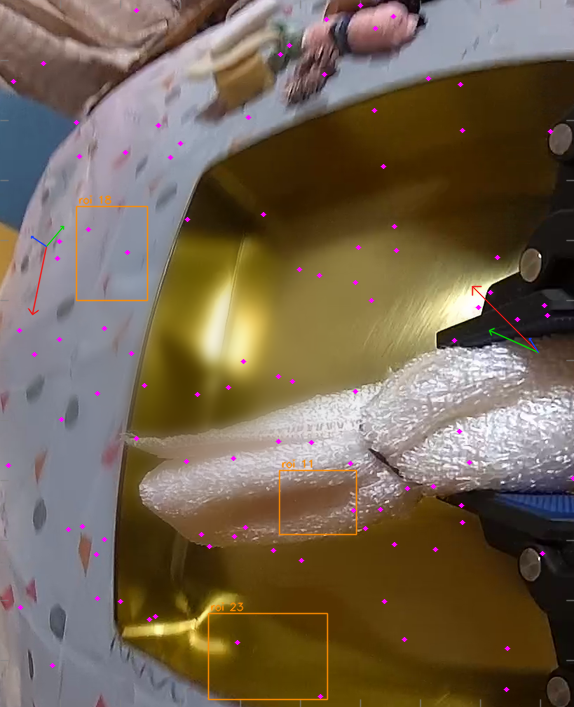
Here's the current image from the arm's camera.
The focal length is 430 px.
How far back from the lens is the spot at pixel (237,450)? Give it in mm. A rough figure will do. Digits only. 126
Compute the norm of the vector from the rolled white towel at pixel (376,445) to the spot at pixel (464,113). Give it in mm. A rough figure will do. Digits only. 193
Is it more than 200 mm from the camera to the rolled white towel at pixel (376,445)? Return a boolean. false
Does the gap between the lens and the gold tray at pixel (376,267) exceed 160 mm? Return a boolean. true
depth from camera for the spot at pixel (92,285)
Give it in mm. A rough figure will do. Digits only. 441
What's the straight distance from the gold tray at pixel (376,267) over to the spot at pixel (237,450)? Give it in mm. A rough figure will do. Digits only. 135
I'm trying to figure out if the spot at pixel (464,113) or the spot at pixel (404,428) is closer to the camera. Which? spot at pixel (404,428)
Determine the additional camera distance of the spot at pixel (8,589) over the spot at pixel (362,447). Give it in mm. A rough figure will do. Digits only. 223
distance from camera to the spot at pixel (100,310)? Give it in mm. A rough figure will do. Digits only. 390
